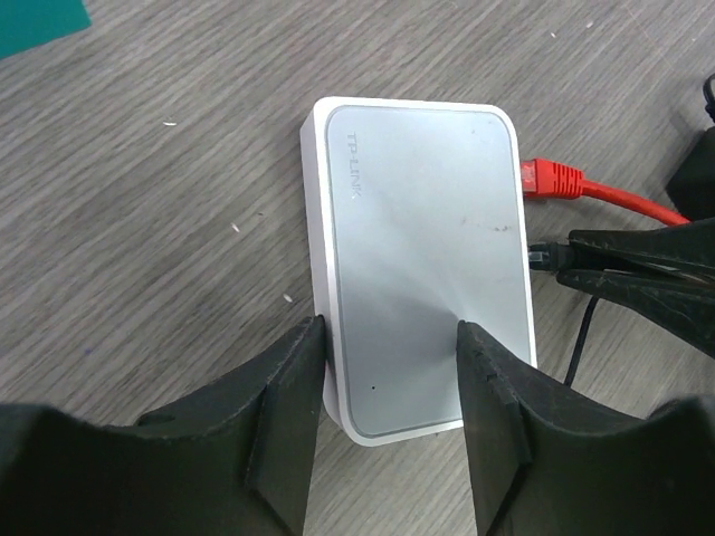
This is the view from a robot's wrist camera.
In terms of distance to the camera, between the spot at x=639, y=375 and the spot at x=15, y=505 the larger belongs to the spot at x=639, y=375.
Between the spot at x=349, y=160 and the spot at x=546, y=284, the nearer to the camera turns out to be the spot at x=349, y=160.
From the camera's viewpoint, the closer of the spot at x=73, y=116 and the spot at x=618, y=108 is the spot at x=73, y=116.
